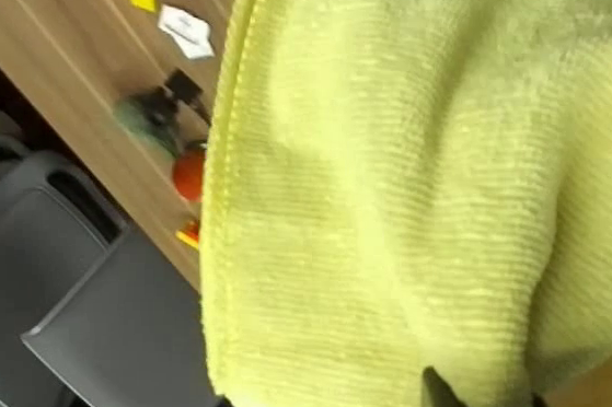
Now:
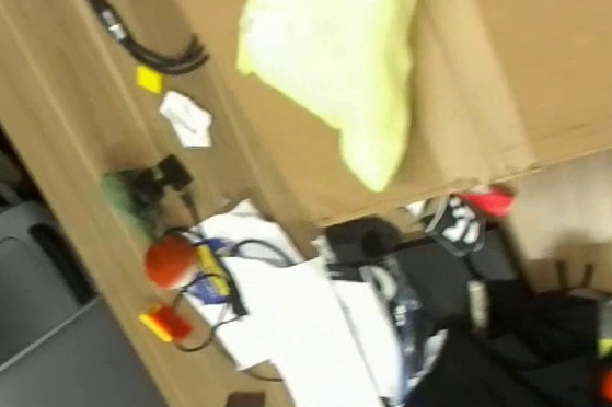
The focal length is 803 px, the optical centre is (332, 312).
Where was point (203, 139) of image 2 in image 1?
[204, 49]
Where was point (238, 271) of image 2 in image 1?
hidden
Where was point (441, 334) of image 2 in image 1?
hidden
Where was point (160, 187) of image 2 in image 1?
[173, 104]
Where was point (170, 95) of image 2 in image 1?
[165, 10]
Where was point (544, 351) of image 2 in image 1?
hidden
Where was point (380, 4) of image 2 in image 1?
out of view
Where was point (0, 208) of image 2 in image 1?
[13, 161]
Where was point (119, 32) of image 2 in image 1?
out of view
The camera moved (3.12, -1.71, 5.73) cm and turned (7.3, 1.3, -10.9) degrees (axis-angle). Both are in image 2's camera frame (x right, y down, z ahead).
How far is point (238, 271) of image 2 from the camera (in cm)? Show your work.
Same point in image 1: hidden, so can't triangulate
Depth ≈ 117.2 cm
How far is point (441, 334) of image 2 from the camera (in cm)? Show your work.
Same point in image 1: hidden, so can't triangulate
Depth ≈ 96.8 cm
